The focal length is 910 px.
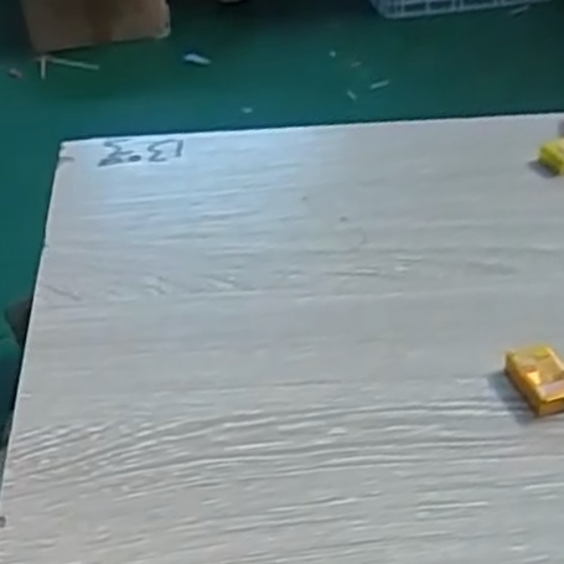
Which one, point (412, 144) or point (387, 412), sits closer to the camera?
point (387, 412)

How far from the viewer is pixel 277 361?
34.1cm

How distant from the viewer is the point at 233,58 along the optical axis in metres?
2.207

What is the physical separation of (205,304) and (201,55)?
6.311ft

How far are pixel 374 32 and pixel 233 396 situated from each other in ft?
6.580

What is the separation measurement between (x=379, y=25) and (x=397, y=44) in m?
0.061

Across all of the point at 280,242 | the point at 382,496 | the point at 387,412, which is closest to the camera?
the point at 382,496

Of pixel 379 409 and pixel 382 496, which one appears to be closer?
pixel 382 496

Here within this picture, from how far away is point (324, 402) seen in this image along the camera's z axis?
1.065 ft

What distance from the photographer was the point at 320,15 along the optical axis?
2.201m

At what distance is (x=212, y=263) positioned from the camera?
38.9 centimetres

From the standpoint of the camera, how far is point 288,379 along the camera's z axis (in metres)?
0.333

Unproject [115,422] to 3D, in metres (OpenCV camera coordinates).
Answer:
(-0.058, 0.049, 0.318)

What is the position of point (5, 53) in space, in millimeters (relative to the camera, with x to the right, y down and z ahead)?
(-659, -544, 2178)

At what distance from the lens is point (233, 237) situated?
0.403 meters

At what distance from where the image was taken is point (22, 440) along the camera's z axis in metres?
0.312

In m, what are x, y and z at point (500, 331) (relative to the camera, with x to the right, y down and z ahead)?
(0.084, 0.019, 0.351)

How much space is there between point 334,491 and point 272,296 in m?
0.103

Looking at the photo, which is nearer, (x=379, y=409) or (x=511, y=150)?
(x=379, y=409)

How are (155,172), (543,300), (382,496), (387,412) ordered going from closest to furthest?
1. (382,496)
2. (387,412)
3. (543,300)
4. (155,172)

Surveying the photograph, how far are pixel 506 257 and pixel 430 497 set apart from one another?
0.442 feet

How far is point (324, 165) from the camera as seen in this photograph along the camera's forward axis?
0.445 meters

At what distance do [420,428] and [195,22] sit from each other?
79.00 inches
